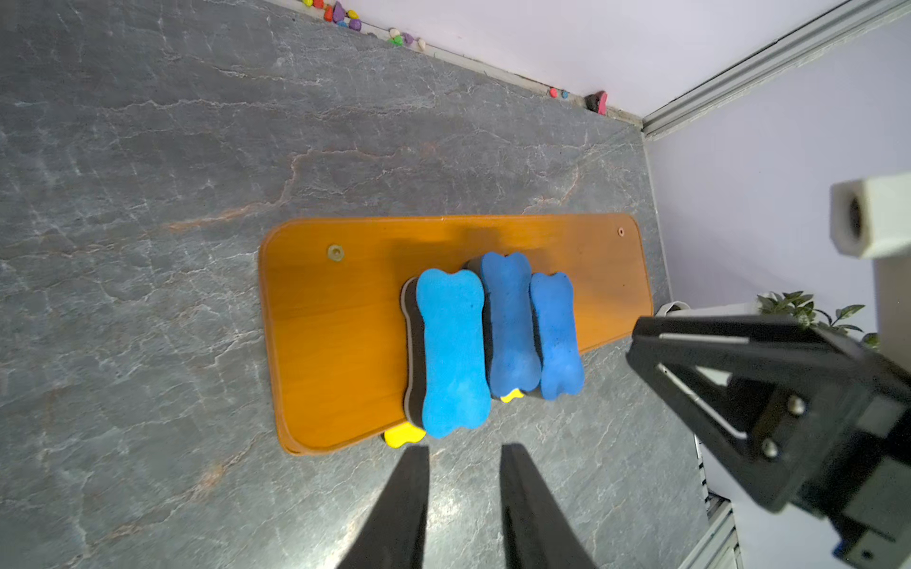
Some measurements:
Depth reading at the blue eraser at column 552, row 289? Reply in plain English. The camera is 19.0 centimetres from the blue eraser at column 552, row 289.
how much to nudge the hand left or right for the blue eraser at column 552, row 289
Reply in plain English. Probably 5.5 centimetres to the right.
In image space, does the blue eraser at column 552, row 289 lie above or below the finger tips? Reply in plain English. In the photo, the blue eraser at column 552, row 289 is above the finger tips.
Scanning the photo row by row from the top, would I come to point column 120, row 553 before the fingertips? No.
